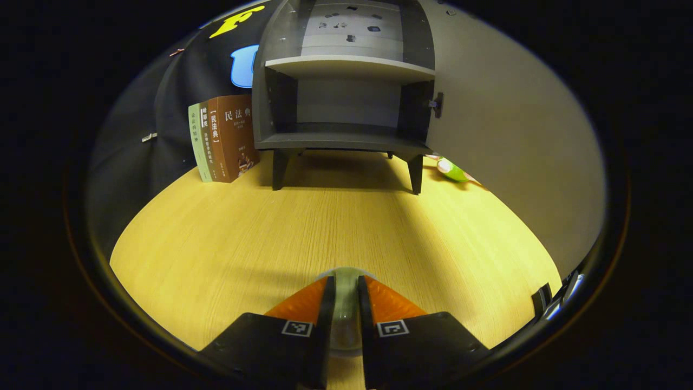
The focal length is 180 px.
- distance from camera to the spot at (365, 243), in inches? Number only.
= 9.7
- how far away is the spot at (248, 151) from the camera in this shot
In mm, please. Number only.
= 426
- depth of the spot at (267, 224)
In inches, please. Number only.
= 10.4
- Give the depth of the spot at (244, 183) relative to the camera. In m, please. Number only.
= 0.376
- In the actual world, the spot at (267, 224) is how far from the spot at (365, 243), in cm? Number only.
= 16.4
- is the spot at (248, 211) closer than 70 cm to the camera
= yes
